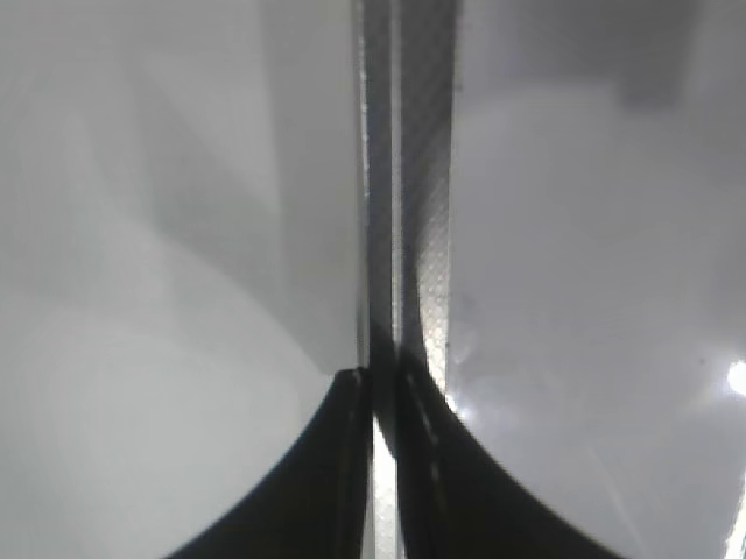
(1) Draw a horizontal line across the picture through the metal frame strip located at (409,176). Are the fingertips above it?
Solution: No.
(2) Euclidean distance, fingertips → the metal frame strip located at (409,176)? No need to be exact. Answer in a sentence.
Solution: The Euclidean distance from the gripper fingertips to the metal frame strip located at (409,176) is 0.05m.
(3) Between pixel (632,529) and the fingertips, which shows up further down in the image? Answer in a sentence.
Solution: In the image, pixel (632,529) appears further down.
